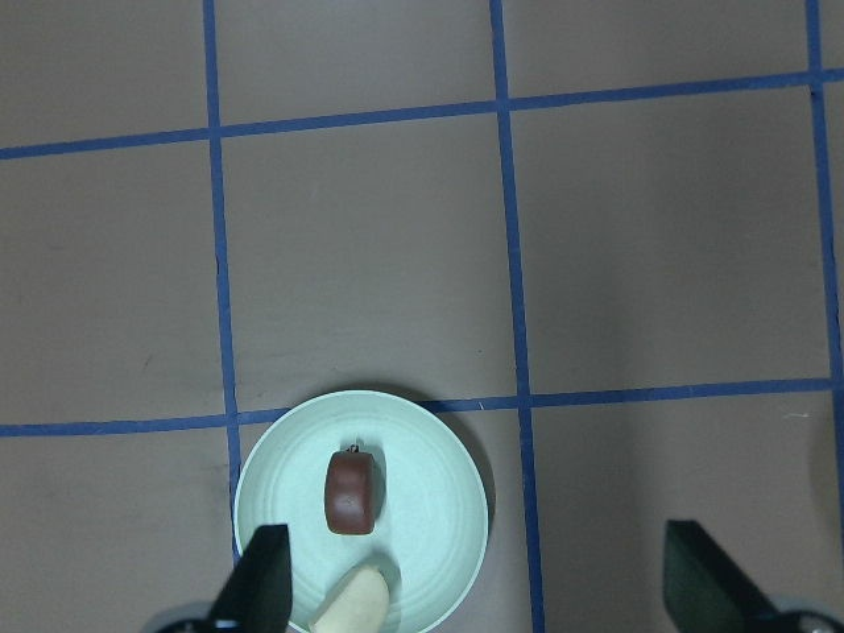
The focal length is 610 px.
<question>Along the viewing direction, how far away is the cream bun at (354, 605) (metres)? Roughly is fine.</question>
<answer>0.46 metres</answer>
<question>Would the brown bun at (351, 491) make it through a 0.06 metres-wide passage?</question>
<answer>Yes</answer>
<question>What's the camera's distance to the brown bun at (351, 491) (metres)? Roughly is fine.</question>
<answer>0.46 metres</answer>
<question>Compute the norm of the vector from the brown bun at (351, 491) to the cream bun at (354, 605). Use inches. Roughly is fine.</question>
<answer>3 inches</answer>
